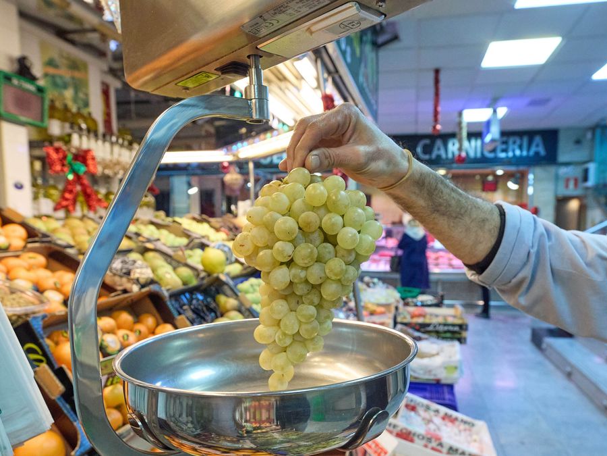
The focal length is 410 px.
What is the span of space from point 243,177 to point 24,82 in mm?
2039

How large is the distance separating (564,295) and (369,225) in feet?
3.20

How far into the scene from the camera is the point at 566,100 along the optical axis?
6.85m

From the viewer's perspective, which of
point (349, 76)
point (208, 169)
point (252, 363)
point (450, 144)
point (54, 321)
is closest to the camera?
point (252, 363)

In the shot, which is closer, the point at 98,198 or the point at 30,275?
the point at 30,275

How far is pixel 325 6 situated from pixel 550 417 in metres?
4.11

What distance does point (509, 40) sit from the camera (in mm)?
4585

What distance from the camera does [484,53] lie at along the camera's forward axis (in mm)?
4942

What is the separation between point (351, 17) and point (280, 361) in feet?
1.57

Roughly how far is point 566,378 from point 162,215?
4473 mm

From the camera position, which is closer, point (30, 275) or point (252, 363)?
point (252, 363)

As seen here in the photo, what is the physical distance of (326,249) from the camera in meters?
0.63

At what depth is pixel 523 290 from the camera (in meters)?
1.25

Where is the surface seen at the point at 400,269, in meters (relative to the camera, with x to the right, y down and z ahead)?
(1.49, 0.62, 6.18)

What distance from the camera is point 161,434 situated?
514 mm

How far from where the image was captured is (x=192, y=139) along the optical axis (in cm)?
375

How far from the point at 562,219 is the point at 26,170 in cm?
1064

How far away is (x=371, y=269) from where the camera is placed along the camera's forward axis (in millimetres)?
7660

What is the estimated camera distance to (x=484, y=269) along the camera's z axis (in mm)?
1237

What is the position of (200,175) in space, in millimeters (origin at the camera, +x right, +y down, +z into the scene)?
(-1561, -795, 6433)

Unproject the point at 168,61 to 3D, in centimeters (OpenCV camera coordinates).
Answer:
(-19, -24, 61)

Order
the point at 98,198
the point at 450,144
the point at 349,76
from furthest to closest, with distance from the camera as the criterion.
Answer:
1. the point at 450,144
2. the point at 98,198
3. the point at 349,76

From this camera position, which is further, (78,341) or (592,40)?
(592,40)
